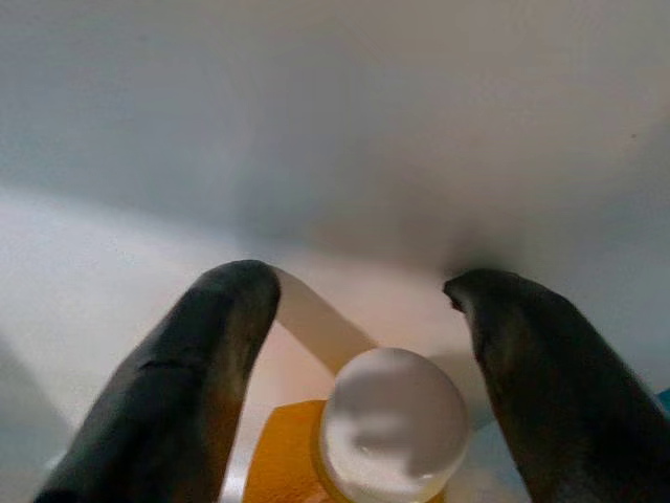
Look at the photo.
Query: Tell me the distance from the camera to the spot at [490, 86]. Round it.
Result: approx. 3 inches
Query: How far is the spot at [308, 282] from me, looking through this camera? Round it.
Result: approx. 4 inches
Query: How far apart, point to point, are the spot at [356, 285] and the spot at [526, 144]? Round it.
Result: approx. 2 inches
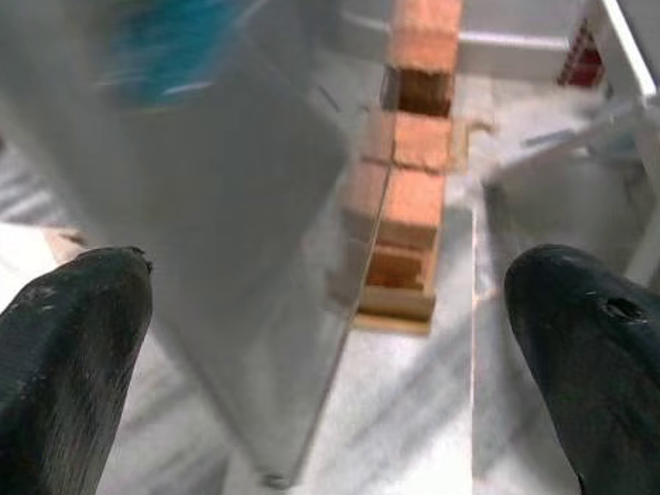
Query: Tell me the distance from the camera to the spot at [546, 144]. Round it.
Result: approx. 41 inches
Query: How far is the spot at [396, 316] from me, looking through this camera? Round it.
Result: approx. 34 inches
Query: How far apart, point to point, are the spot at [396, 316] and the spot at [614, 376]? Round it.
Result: approx. 32 inches
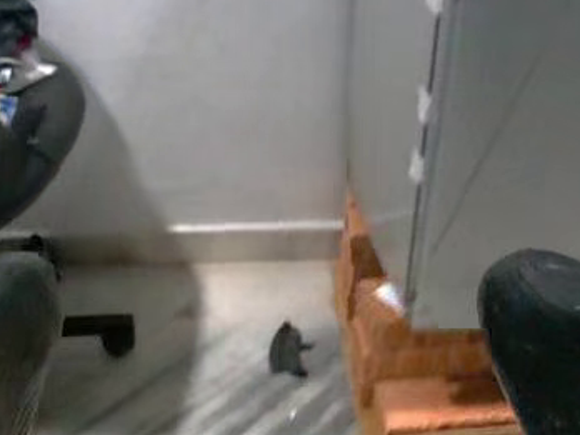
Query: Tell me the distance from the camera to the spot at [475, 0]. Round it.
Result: approx. 27 inches
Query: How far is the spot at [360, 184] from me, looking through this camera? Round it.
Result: approx. 46 inches
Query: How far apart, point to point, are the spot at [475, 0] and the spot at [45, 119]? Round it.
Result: approx. 22 inches
